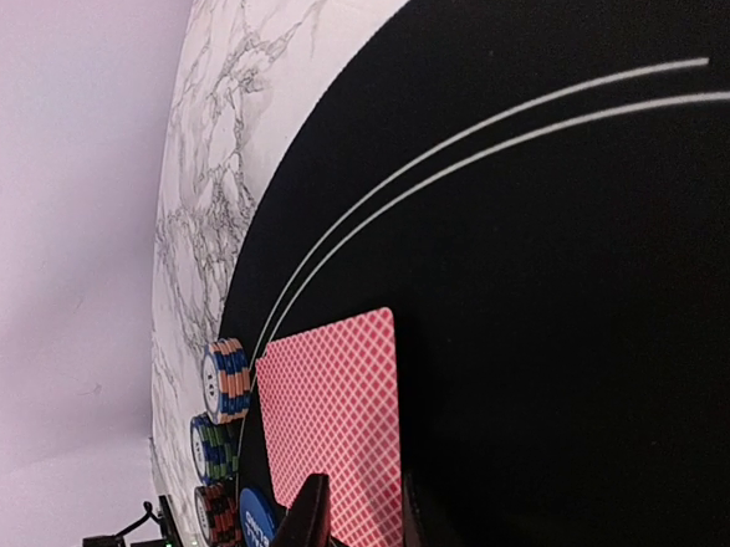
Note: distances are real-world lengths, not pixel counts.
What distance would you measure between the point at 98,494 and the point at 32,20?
0.748m

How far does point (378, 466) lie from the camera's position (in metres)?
0.099

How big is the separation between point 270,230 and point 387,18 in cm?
9.1

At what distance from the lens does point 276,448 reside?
0.158m

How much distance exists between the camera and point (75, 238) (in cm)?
46.9

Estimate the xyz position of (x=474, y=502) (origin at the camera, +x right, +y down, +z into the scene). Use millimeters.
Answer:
(23, 48, 80)

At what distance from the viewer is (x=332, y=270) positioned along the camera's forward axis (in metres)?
0.127

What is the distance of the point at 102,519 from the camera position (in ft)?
1.980

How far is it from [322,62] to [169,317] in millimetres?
319

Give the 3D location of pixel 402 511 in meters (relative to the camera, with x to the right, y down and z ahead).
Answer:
(0.009, 0.055, 0.088)

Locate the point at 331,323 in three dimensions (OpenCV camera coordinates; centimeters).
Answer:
(-1.0, 1.4, 12.2)

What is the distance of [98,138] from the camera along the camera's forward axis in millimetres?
447

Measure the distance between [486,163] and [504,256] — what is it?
19mm

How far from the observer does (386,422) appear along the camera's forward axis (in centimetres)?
9.7

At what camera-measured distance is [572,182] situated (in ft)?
0.215

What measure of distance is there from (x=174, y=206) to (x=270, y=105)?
0.232 m

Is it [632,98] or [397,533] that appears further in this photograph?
[397,533]

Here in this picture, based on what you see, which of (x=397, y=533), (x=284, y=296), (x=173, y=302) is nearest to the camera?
(x=397, y=533)

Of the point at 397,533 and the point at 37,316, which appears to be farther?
the point at 37,316

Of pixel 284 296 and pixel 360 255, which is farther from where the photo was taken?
pixel 284 296

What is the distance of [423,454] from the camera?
93mm

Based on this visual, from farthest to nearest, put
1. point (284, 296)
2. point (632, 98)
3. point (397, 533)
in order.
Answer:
point (284, 296) → point (397, 533) → point (632, 98)

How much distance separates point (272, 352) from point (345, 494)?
0.065 metres
